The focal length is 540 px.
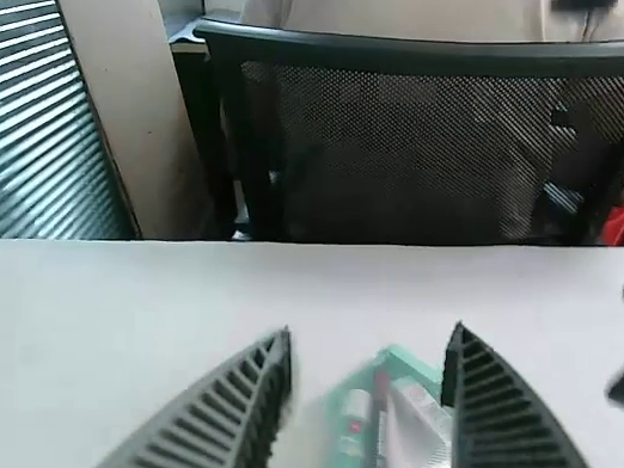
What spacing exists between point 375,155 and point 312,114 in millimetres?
87

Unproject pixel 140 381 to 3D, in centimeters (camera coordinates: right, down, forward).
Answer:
(-10.4, 9.0, 33.1)

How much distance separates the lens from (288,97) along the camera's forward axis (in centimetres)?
57.8

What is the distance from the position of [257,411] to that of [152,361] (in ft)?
0.863

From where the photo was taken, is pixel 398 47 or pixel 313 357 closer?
pixel 313 357

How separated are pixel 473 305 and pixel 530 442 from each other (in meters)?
0.321

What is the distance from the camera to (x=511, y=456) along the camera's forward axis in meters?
0.082

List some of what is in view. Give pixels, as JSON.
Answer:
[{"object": "pouch", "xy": [398, 429]}, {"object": "black mesh chair", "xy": [441, 142]}]

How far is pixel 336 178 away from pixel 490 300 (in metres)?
0.290

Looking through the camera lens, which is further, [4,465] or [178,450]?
[4,465]

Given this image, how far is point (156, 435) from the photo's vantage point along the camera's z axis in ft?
0.297

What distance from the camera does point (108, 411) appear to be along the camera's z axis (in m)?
0.314

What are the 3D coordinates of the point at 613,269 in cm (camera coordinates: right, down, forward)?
(23.9, 2.8, 43.3)

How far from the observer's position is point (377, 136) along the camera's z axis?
1.964 feet

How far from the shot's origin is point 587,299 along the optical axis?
15.77 inches

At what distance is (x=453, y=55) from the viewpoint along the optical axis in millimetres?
512

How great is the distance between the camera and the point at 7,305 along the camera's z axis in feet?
1.257
